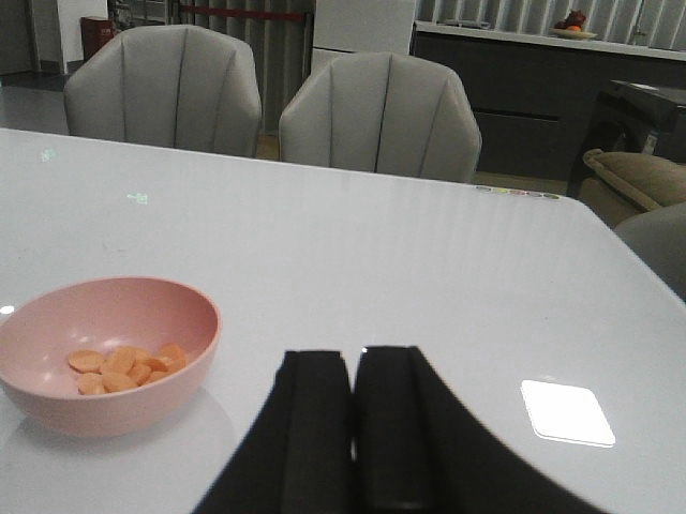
Prompt: How far off is the point at 497,335 from whoever took this picture?
Response: 47.8 cm

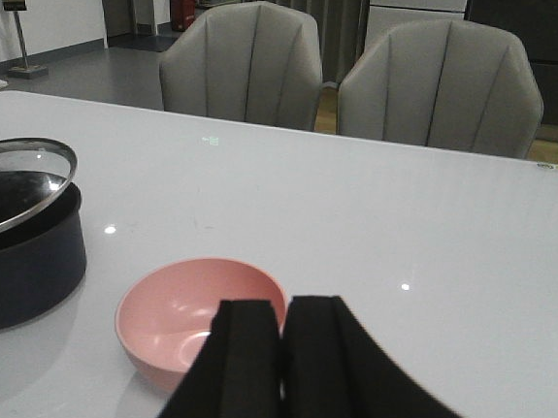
Prompt: How far off is the point at 221,66 from whoever took this picture?
Response: 132.5 cm

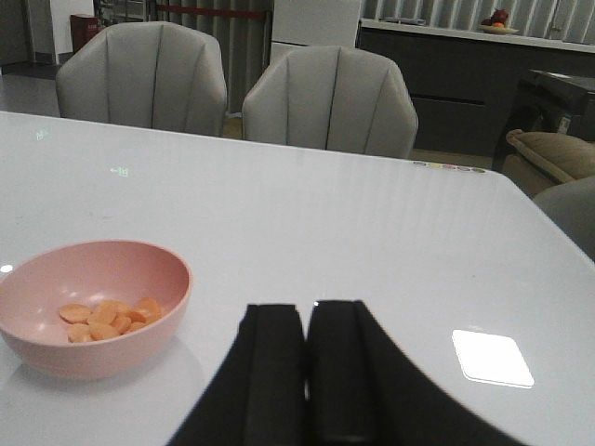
Prompt: How far off is the point at 360,232 from whoever took this picture?
Response: 58.3 cm

